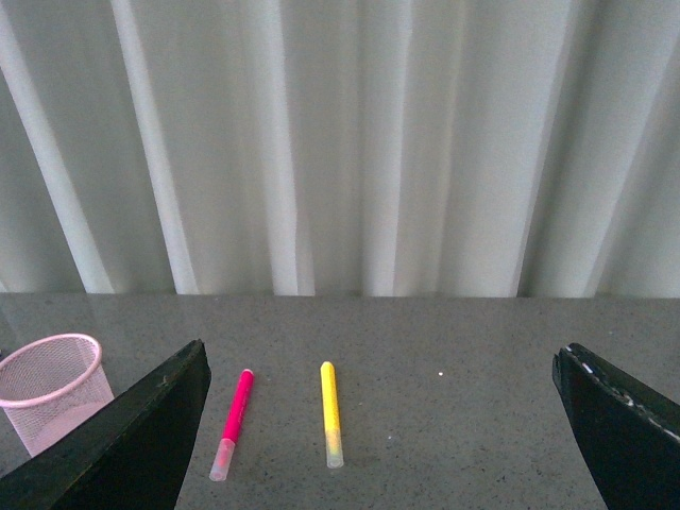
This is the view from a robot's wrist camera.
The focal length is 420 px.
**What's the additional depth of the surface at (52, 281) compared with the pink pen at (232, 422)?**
approximately 265 millimeters

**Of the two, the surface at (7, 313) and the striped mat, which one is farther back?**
not in the image

